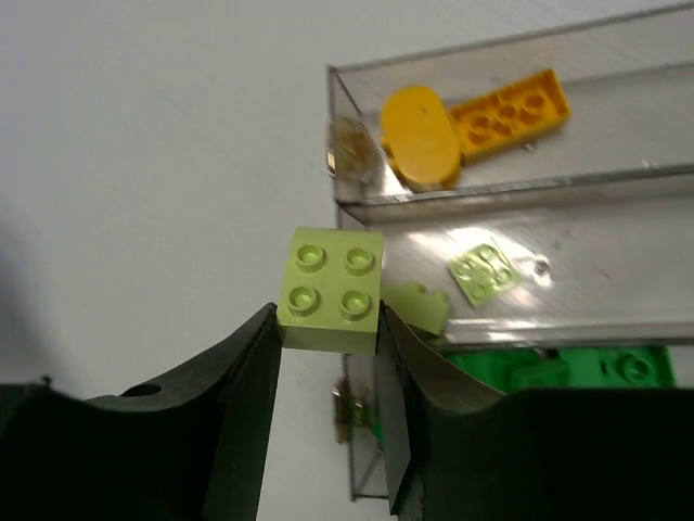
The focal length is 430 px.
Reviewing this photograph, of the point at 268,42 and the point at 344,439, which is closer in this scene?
the point at 344,439

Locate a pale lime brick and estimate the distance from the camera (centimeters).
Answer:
(330, 287), 13.7 centimeters

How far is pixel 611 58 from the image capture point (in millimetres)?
248

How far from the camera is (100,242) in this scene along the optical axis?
351 millimetres

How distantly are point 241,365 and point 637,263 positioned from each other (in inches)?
9.96

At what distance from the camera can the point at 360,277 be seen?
13.9 centimetres

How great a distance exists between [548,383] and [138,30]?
1.321 feet

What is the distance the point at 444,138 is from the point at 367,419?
171mm

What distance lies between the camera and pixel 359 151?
26.1cm

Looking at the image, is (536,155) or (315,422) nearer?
(536,155)

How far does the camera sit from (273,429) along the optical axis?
30.4cm

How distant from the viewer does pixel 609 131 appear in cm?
25.7

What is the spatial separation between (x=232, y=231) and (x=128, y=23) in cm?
20.7

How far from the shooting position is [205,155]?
0.33m

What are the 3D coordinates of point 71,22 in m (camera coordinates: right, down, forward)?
(-0.243, -0.215, 0.370)

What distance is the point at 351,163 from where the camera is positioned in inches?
9.87

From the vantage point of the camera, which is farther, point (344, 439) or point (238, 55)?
point (238, 55)

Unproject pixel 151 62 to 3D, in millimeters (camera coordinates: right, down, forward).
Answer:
(-162, -168, 346)
